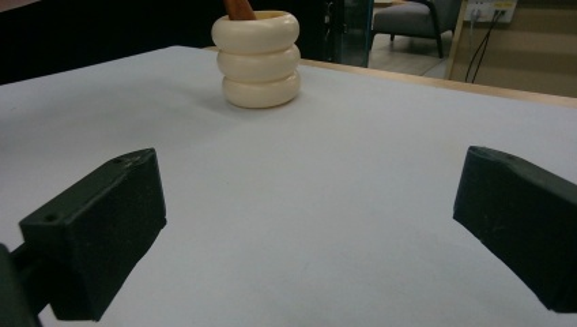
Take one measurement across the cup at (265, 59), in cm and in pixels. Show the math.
Real size ≈ 9.5 cm
Edges: (218, 61), (298, 58)
Size in the image = √((298 - 218)² + (61 - 58)²) = 80 px
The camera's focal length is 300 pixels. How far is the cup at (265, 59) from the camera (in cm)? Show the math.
Distance from the camera = focal length · real size / size in the image = 300 · 9.5 / 80 = 35.6 cm
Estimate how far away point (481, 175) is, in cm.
8.0
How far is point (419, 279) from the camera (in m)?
0.16
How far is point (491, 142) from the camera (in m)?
0.27
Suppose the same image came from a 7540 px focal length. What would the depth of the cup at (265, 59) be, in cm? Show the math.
Distance from the camera = focal length · real size / size in the image = 7540 · 9.5 / 80 = 895.4 cm
